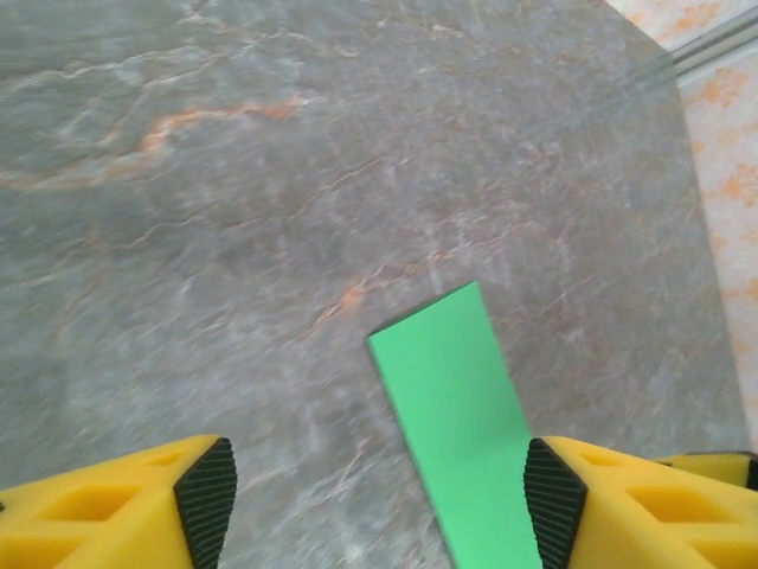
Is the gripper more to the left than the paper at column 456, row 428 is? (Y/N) Y
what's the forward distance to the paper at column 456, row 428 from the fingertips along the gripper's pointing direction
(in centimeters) 13.5 centimeters
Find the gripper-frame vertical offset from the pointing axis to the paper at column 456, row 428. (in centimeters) down 11.7 centimeters
